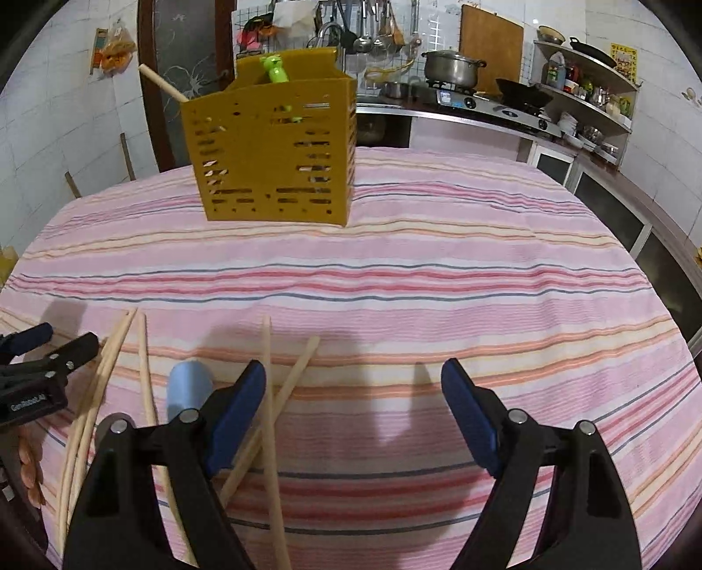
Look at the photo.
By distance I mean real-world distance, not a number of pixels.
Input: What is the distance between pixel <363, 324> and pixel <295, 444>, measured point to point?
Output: Roughly 79 mm
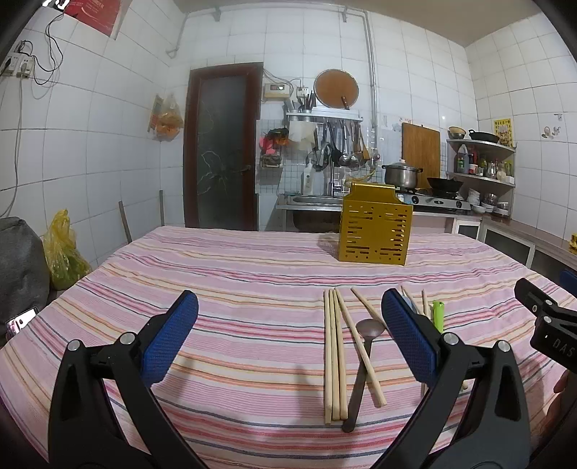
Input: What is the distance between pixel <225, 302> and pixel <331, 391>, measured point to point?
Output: Roughly 192 mm
